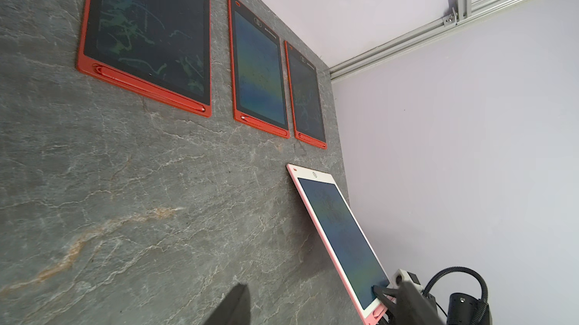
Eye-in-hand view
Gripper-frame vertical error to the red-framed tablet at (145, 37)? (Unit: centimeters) 6.4 centimeters up
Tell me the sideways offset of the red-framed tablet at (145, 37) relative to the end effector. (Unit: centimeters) 19.6 centimeters left
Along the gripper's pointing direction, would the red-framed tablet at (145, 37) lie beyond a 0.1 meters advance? Yep
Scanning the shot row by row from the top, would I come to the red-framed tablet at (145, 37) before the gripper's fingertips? Yep
